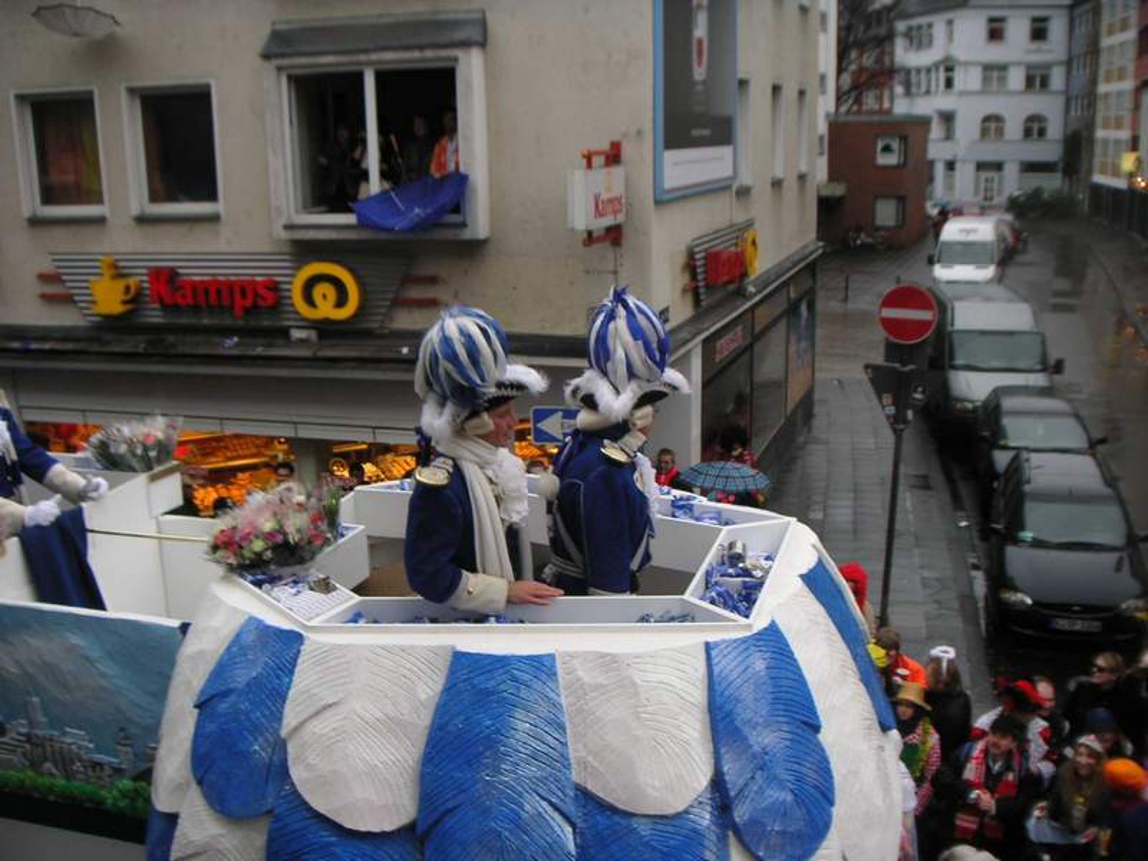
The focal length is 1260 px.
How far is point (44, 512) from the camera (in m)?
4.555
